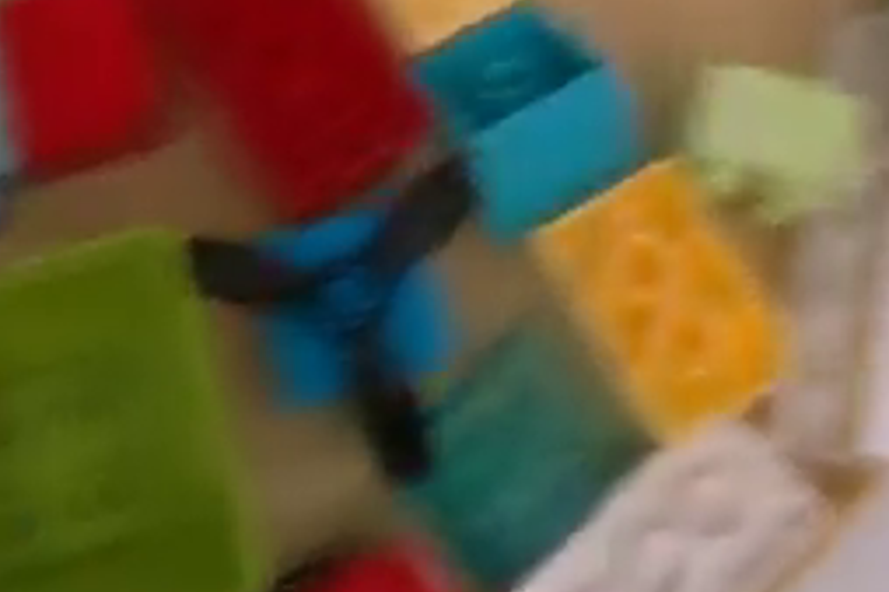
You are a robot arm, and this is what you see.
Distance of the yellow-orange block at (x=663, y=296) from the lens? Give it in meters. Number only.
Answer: 0.264
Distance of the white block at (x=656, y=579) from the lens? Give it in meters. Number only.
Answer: 0.257
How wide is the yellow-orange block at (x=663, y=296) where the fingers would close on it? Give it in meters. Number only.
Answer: 0.037
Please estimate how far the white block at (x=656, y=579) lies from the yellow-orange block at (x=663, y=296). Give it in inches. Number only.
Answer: 2.1
